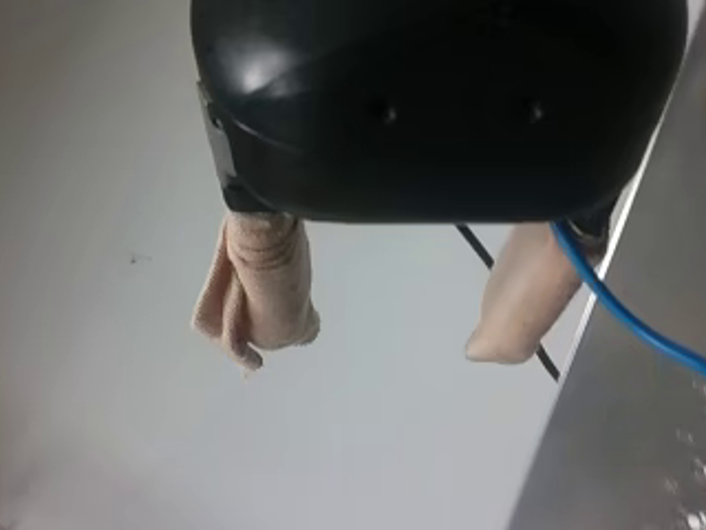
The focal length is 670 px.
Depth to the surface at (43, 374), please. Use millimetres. Approximately 1252 millimetres
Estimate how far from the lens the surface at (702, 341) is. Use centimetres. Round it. Approximately 27 centimetres
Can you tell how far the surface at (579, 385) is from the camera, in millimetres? Approximately 275 millimetres
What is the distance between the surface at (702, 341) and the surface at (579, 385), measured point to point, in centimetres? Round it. Approximately 5 centimetres
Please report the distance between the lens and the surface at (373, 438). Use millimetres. Approximately 1018 millimetres
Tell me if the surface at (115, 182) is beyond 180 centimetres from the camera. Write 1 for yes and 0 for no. 0
